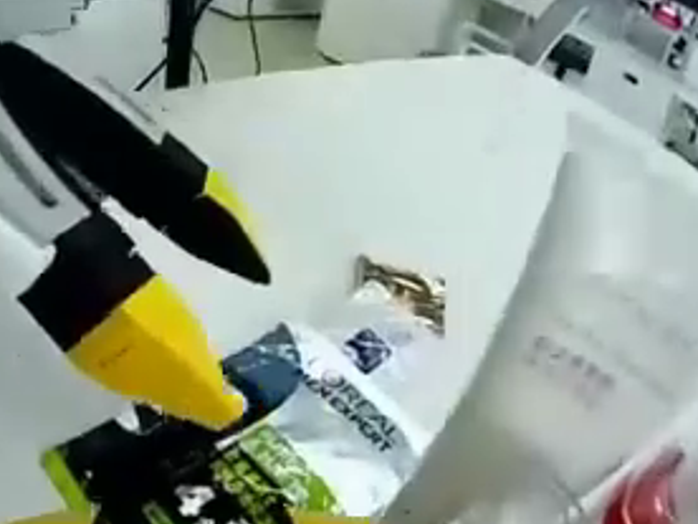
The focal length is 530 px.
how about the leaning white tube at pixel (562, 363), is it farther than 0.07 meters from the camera Yes.
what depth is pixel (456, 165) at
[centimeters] 52.5 centimeters.
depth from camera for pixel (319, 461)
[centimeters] 22.9 centimeters.
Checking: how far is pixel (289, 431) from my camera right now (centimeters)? 23.7 centimeters.
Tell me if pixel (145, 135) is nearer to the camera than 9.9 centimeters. No.
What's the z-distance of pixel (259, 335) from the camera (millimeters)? 283 millimeters.
